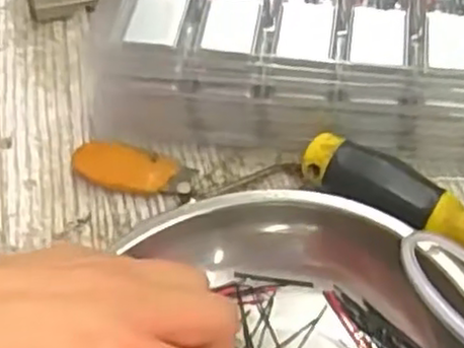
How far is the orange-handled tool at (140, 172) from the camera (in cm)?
37.9
